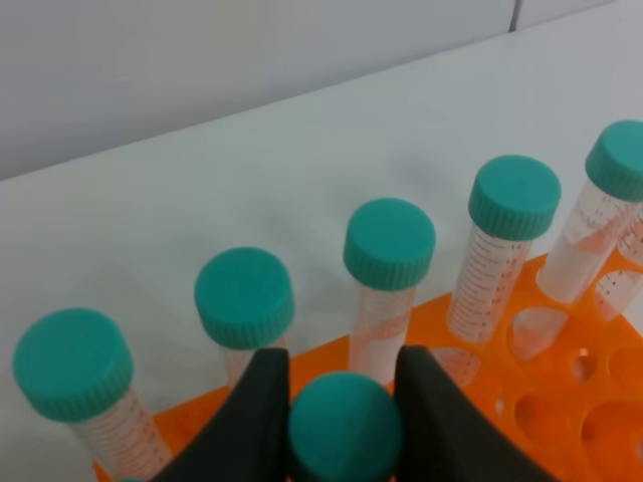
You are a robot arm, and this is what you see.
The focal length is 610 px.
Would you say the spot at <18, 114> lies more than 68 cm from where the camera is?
No.

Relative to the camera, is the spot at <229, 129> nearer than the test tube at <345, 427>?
No.

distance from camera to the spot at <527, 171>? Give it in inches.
6.0 in.

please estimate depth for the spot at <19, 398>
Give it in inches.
9.4 in.

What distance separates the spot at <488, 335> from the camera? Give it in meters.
0.196 m.

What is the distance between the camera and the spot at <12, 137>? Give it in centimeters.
31.0 cm.

